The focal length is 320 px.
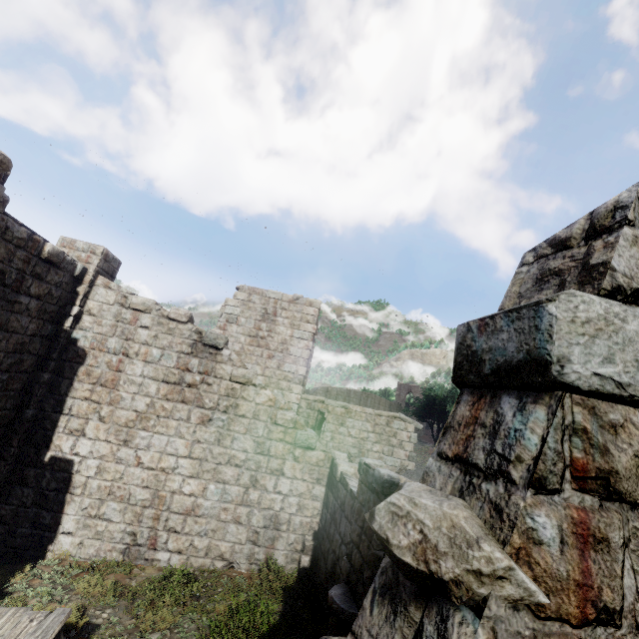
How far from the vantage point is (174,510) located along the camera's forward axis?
29.2 ft

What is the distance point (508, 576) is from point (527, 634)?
0.77 ft

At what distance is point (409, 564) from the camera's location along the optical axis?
1.37 meters

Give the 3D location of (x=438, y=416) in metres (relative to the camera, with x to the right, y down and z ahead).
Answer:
(19.36, 15.80, 51.84)

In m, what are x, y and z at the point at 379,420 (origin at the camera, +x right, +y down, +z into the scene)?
(2.95, 4.94, 15.59)

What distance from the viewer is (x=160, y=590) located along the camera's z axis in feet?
23.4

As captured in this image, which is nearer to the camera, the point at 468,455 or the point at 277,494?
the point at 468,455

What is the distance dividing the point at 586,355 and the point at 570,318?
0.60ft

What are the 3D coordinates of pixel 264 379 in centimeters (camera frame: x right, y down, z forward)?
(-257, 280, 1480)

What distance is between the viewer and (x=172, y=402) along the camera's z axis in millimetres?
9516

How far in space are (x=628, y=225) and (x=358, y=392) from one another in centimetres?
4164

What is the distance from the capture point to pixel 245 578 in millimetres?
8516

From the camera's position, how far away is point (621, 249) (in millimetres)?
1720

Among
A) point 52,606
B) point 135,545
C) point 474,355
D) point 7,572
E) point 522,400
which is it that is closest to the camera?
point 522,400

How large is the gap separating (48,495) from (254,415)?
5630 millimetres

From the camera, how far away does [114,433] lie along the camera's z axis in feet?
29.7

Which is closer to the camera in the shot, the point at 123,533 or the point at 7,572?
the point at 7,572

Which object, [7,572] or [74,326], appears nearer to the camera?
[7,572]

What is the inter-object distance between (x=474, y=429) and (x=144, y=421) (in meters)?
9.83

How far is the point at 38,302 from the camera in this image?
828 cm

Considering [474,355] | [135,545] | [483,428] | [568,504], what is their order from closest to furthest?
[568,504] < [483,428] < [474,355] < [135,545]

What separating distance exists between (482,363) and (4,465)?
11602 mm

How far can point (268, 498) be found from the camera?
31.0 feet
